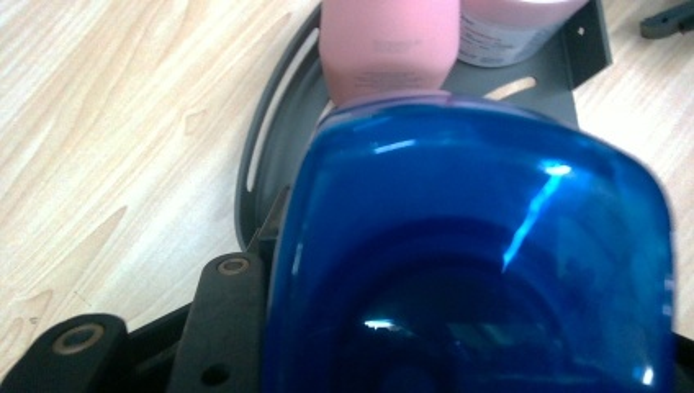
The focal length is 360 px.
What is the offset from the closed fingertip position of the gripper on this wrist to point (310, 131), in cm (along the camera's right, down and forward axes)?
(-3.4, -5.1, 12.6)

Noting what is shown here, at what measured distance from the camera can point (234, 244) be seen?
0.768 feet

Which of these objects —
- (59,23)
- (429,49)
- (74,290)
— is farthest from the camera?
(59,23)

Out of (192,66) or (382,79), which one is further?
(192,66)

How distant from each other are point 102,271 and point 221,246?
81 mm

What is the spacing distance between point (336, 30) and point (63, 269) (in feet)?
0.766

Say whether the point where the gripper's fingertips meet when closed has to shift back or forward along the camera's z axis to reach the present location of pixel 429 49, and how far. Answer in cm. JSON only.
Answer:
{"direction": "forward", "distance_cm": 4.8}

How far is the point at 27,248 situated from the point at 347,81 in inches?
9.46

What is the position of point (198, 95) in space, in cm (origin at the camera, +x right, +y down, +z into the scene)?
(-10.3, -7.0, 24.6)

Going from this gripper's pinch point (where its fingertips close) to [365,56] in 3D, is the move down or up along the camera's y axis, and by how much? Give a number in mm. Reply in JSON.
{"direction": "up", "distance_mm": 72}

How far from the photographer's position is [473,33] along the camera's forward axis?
0.689 ft

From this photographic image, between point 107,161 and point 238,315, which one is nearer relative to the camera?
point 238,315

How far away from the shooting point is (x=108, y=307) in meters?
0.231

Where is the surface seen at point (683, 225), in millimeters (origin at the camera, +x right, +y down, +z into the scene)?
(220, 18, 231)

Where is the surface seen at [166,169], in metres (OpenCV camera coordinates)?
(-0.123, -0.019, 0.241)

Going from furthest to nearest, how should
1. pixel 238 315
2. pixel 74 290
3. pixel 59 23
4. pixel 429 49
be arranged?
pixel 59 23, pixel 74 290, pixel 429 49, pixel 238 315

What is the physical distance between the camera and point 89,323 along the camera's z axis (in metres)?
0.061

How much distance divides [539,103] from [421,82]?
0.108m

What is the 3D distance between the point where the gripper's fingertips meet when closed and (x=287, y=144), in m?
0.141

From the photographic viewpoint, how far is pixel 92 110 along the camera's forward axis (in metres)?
0.246

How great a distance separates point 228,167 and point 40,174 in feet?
0.429

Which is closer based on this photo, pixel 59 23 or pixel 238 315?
pixel 238 315

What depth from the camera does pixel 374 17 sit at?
14.6 cm

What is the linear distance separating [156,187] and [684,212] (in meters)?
0.351

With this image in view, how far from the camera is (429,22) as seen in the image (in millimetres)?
151

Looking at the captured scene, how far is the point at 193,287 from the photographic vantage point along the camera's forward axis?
232 millimetres

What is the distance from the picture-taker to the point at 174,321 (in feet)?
0.229
